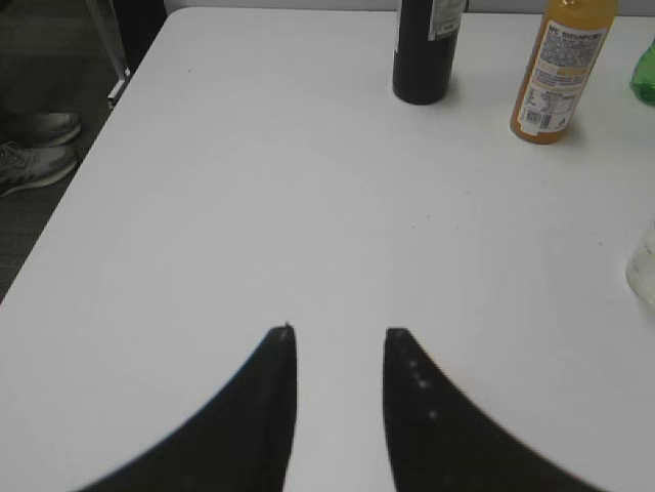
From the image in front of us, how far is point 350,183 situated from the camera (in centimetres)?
45.2

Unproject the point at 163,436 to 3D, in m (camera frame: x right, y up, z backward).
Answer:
(-0.103, -0.129, -0.318)

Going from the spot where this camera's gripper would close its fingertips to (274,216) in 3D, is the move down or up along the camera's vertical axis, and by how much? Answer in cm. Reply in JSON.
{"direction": "up", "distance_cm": 4.3}

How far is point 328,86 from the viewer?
548mm

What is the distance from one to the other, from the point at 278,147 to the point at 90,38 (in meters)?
1.68

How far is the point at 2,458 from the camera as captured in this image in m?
0.31

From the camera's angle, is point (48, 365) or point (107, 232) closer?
point (48, 365)

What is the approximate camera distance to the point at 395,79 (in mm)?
521

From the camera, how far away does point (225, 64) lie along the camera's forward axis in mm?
582

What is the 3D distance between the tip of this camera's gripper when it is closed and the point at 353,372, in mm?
228

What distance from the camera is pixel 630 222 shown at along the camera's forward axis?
412mm

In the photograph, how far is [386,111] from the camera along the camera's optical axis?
0.52 meters

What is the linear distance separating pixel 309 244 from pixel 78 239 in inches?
7.61

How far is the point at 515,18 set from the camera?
2.041 ft

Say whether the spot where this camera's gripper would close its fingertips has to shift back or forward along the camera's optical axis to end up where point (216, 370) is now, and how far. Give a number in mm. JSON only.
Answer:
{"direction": "forward", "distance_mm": 223}

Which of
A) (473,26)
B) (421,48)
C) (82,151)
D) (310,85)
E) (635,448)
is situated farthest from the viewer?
(82,151)

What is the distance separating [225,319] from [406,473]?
29.3cm

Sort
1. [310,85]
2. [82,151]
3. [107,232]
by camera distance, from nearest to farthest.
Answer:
[107,232]
[310,85]
[82,151]

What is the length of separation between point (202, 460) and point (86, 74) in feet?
6.18

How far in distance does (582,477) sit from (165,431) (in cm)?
25.2

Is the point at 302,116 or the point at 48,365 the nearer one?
the point at 48,365

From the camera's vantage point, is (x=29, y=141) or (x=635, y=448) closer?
(x=635, y=448)

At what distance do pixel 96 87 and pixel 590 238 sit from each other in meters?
1.63

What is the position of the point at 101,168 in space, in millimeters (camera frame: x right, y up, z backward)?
(-212, 57, -477)

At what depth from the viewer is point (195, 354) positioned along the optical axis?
0.35 m

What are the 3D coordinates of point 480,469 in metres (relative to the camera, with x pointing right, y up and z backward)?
(0.020, -0.031, -0.065)

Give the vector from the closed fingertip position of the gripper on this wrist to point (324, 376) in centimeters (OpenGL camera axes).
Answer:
(-0.4, -6.7, -21.8)
